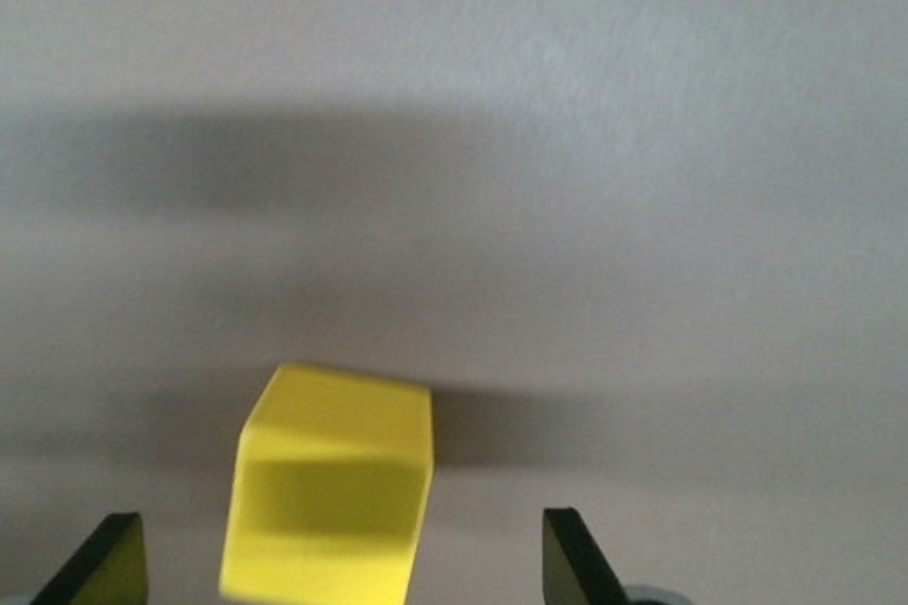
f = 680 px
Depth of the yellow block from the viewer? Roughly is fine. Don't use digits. Eighteen centimetres.
